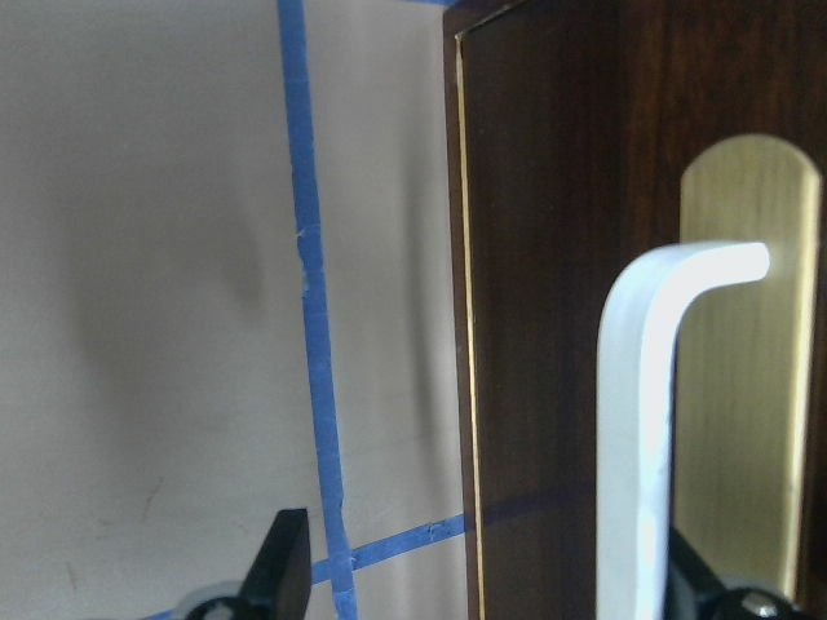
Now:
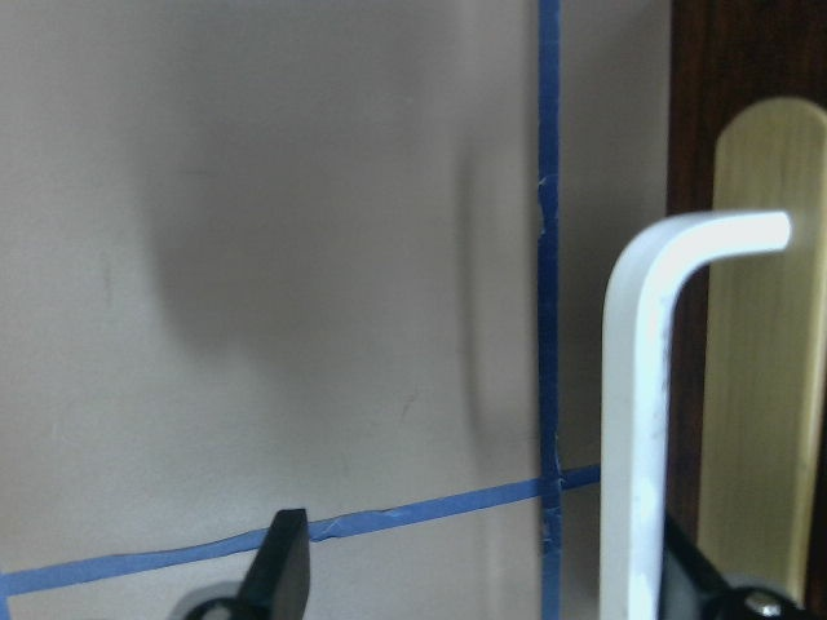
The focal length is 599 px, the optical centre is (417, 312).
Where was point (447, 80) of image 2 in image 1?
[173, 121]
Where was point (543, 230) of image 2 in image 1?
[306, 286]
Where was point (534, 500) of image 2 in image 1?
[323, 585]
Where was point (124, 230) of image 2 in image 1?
out of view
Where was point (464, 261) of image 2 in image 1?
[211, 325]
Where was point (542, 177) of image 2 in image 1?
[300, 229]
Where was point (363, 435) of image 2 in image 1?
[95, 538]
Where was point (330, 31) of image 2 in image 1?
[11, 63]
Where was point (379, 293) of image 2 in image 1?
[102, 369]
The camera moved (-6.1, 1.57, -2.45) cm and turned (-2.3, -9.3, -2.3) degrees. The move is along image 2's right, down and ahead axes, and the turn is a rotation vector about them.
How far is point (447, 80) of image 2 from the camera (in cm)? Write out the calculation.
Same point in image 1: (173, 121)
Lens distortion: small
Without the rotation = (173, 121) rotated by (2.3, 9.3, 2.3) degrees = (286, 97)
Shift in x = 286 − 447 = -161 px
Pixels from centre = 286 − 417 = -131 px
Depth = (focal length × move right − pixels from centre × move ahead) ÷ shift = (599 × (-6.1) − (-131) × (-2.45)) ÷ (-161) = (-3653.9 − 320.95) ÷ (-161) = -3974.85 ÷ (-161) = 24.7 cm
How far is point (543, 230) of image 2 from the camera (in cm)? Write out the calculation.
Same point in image 1: (306, 286)
Lens distortion: small
Without the rotation = (306, 286) rotated by (2.3, 9.3, 2.3) degrees = (406, 260)
Shift in x = 406 − 543 = -137 px
Pixels from centre = 406 − 417 = -11 px
Depth = (focal length × move right − pixels from centre × move ahead) ÷ shift = (599 × (-6.1) − (-11) × (-2.45)) ÷ (-137) = (-3653.9 − 26.95) ÷ (-137) = -3680.85 ÷ (-137) = 26.9 cm
